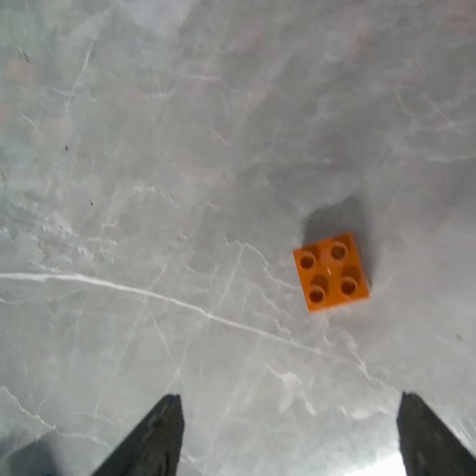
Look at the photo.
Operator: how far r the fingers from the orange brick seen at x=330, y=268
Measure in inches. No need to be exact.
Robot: 3
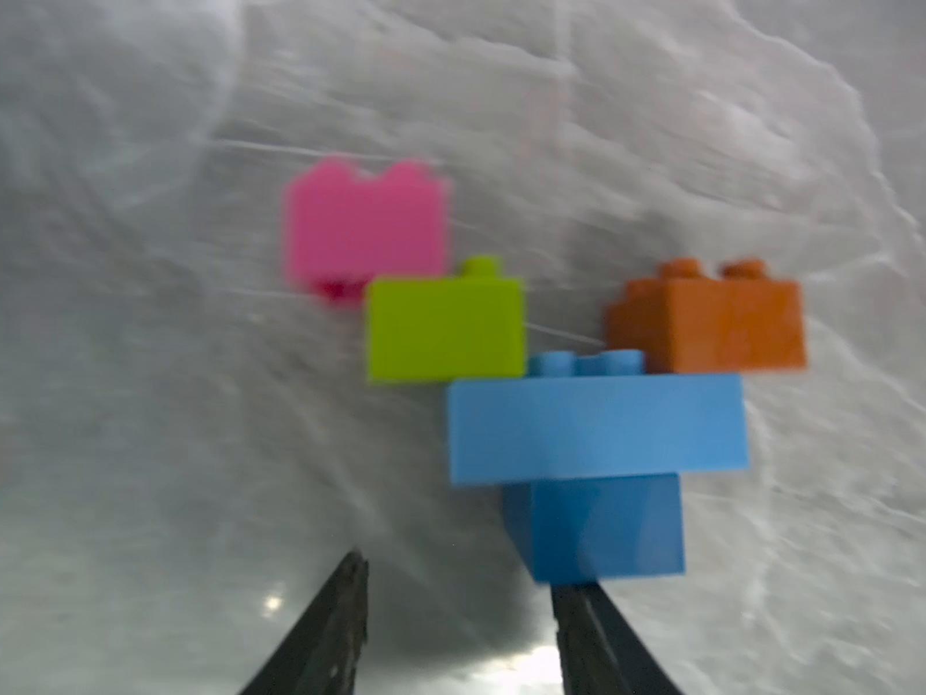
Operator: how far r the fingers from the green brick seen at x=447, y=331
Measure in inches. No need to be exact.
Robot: 2
